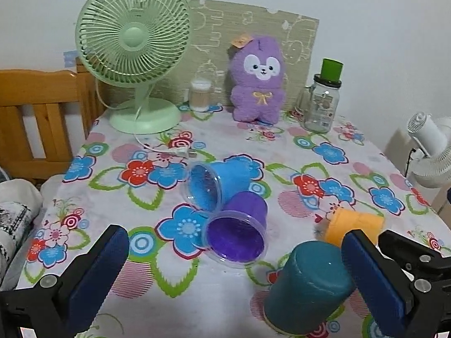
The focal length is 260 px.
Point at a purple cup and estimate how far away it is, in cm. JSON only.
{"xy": [234, 236], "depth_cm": 31.5}
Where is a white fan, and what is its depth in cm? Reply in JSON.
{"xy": [444, 142], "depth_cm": 68.6}
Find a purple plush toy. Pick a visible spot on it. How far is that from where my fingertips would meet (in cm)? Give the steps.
Where the fingertips would meet: at (232, 220), depth ~ 13.1 cm
Purple plush toy: at (257, 66), depth ~ 59.3 cm
Ahead = object depth - fingertip depth = 59.3 - 13.1 = 46.2 cm
Right of the fingertips ~ 5.8 cm
Down from the fingertips ~ -24.3 cm
Total distance = sqrt(ahead**2 + right**2 + down**2) = sqrt(46.2**2 + 5.8**2 + (-24.3)**2) = 52.5 cm
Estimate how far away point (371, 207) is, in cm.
41.1
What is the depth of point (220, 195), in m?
0.329
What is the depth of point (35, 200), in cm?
48.9
